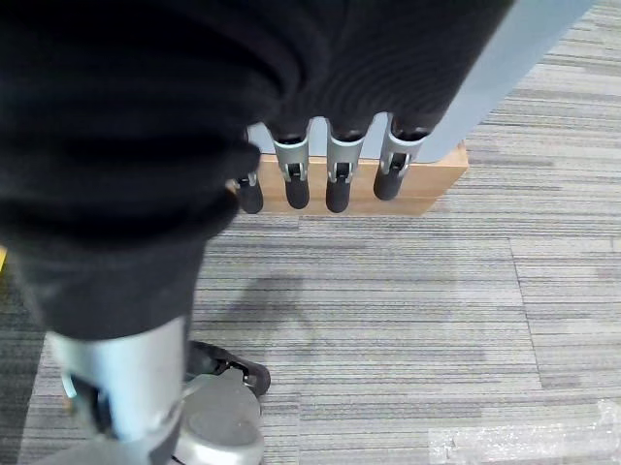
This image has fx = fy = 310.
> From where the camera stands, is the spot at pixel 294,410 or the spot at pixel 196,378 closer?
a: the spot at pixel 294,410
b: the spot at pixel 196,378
b
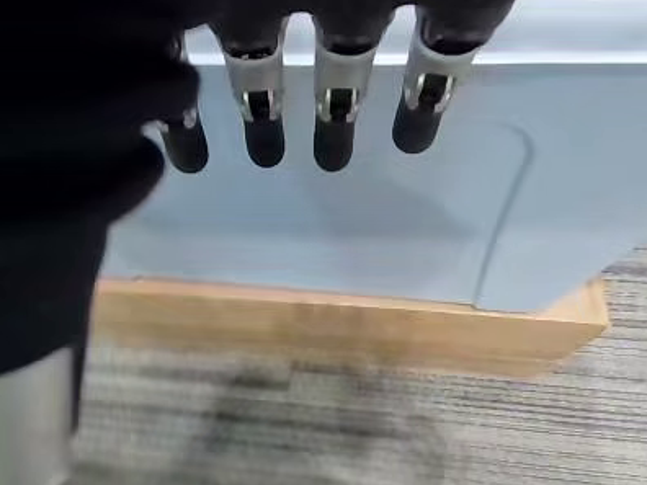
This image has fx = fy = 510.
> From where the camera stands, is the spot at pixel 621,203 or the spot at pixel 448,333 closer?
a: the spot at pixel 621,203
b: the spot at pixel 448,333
a
